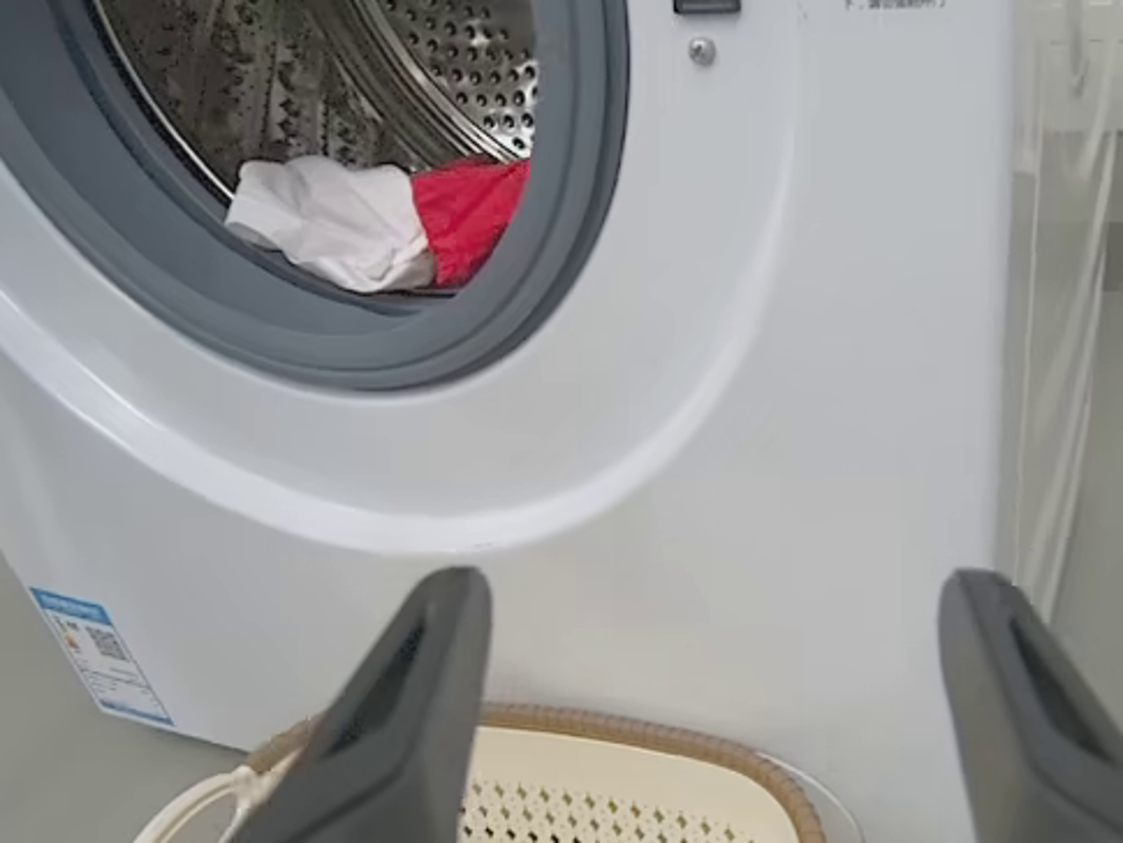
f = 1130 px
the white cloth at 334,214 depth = 56.8 cm
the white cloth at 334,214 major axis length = 10.3 cm
